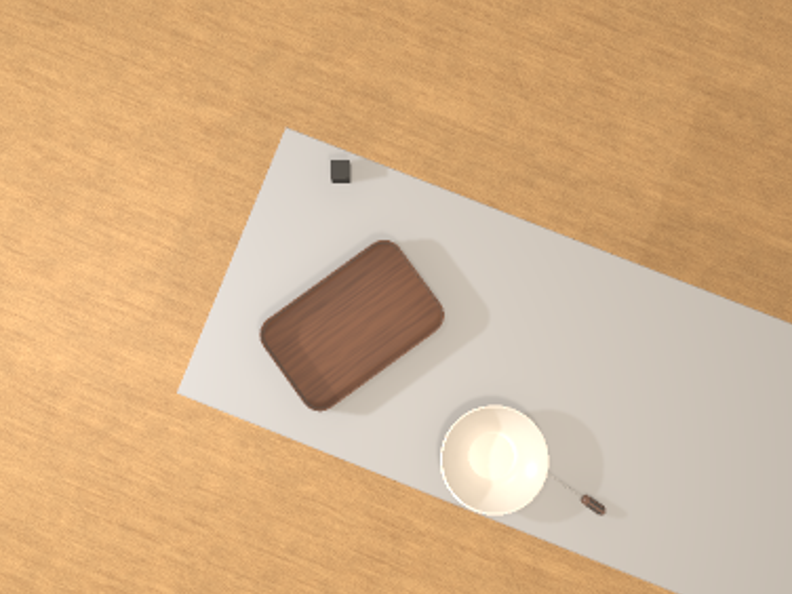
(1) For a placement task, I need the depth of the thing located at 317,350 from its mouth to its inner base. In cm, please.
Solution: 3.4
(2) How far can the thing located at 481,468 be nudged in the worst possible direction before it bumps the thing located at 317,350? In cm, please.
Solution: 14.2
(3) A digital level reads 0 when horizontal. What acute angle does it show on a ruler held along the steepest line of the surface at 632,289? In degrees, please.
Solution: 0
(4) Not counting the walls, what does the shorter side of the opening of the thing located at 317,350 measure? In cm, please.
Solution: 18.3
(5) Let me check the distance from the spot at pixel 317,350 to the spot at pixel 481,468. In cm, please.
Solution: 35.4
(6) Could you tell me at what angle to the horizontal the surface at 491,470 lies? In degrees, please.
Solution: 1
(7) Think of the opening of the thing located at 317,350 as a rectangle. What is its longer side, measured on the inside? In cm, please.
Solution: 28.5
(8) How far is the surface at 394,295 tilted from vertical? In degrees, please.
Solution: 90
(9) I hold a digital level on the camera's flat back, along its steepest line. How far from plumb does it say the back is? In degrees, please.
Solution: 86
